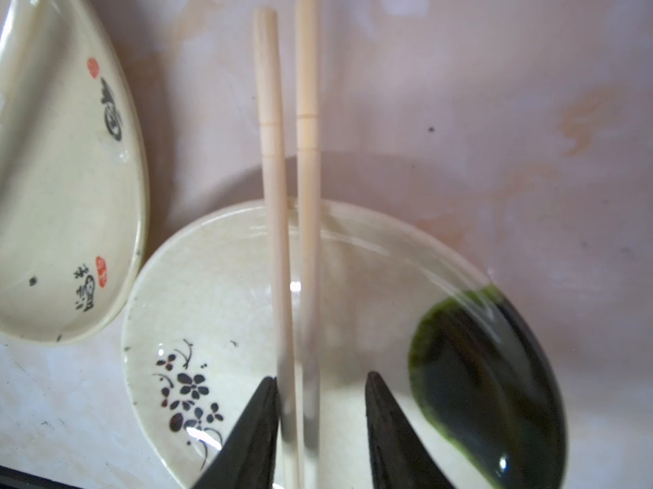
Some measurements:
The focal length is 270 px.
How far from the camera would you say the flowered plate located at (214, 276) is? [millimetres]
94 millimetres, roughly.
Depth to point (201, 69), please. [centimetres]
8.2 centimetres, roughly.
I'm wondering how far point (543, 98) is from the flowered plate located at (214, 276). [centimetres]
Close to 10.6 centimetres.
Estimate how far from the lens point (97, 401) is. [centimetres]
Maybe 14.9 centimetres.
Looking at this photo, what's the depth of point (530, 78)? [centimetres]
It's roughly 6.7 centimetres from the lens.
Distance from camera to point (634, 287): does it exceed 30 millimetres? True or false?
True.
